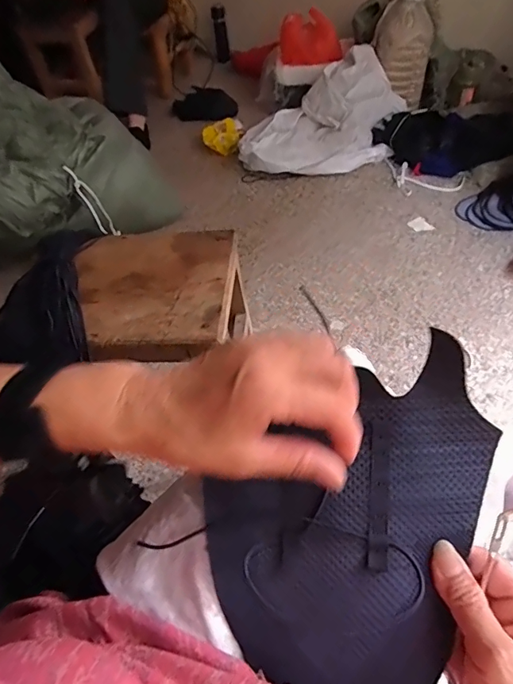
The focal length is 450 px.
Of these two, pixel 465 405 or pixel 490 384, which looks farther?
pixel 490 384

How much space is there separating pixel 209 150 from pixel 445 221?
842mm

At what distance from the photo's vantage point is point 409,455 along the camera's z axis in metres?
0.29

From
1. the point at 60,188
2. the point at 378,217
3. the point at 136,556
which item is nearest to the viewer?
the point at 136,556

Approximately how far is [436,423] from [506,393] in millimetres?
756

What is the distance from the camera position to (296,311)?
1.14 meters

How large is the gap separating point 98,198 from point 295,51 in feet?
3.46

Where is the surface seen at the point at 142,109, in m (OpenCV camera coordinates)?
(-0.430, -0.876, 1.698)

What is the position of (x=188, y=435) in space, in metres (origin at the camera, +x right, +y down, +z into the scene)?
(-0.035, 0.048, 0.233)

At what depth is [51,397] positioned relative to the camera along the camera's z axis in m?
0.24

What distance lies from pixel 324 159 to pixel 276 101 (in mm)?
433

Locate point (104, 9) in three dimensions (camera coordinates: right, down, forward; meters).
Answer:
(-0.491, -1.076, 1.454)

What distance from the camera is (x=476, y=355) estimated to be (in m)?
1.00

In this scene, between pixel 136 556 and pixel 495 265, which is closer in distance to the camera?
pixel 136 556

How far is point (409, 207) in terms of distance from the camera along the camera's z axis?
1.34 meters

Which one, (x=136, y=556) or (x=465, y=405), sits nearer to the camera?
(x=465, y=405)

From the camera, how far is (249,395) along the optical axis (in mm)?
228

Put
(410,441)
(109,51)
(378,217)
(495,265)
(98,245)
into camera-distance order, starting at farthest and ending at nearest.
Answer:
(109,51), (378,217), (495,265), (98,245), (410,441)

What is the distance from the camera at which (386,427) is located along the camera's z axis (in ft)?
0.98

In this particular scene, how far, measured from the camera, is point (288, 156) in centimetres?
144.8

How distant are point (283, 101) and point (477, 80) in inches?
26.56

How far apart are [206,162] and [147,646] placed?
5.023 ft

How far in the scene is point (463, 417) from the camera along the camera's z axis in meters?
0.30
